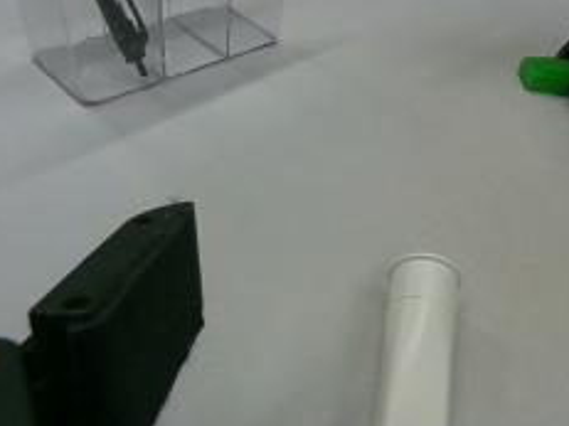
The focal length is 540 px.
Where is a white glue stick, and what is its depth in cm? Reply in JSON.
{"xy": [412, 380], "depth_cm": 15.5}
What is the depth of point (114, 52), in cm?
24.5
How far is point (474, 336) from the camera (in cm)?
19.7
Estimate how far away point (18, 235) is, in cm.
19.3
